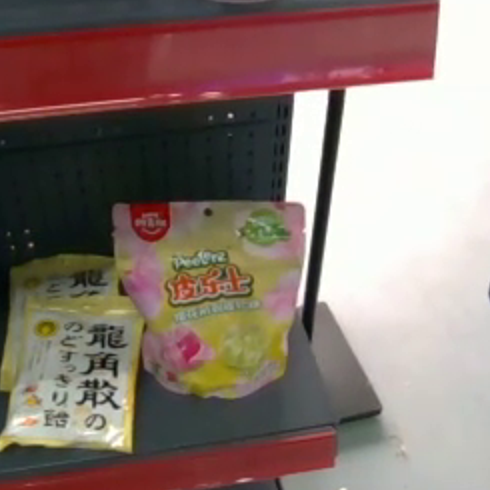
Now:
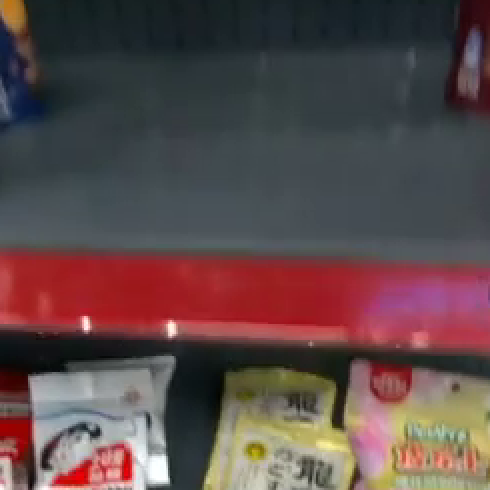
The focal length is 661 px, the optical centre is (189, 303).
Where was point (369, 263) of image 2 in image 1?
[51, 24]
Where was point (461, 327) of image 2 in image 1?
[149, 79]
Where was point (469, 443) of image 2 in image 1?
[229, 263]
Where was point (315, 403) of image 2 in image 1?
[100, 277]
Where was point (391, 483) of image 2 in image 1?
[170, 319]
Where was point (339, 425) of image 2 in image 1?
[126, 293]
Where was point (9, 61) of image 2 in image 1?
out of view
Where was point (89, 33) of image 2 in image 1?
out of view
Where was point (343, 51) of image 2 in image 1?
out of view
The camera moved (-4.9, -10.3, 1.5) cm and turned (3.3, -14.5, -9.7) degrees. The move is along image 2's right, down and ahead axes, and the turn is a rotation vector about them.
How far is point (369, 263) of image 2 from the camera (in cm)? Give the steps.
Match in image 1: (51, 24)
Lens distortion: small
With the camera's turn undone = (51, 24) rotated by (-3.3, 14.5, 9.7) degrees = (265, 66)
Shift in y = 66 − 263 = -197 px
Pixels from centre = 66 − 303 = -237 px
Depth = (focal length × move down − pixels from centre × move ahead) ÷ shift = (661 × (-10.3) − (-237) × 1.5) ÷ (-197) = (-6808.3 − (-355.5)) ÷ (-197) = -6452.8 ÷ (-197) = 32.8 cm
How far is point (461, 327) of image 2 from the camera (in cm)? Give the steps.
Match in image 1: (149, 79)
Lens distortion: small
With the camera's turn undone = (149, 79) rotated by (-3.3, 14.5, 9.7) degrees = (352, 127)
Shift in y = 127 − 327 = -200 px
Pixels from centre = 127 − 303 = -176 px
Depth = (focal length × move down − pixels from centre × move ahead) ÷ shift = (661 × (-10.3) − (-176) × 1.5) ÷ (-200) = (-6808.3 − (-264)) ÷ (-200) = -6544.3 ÷ (-200) = 32.7 cm
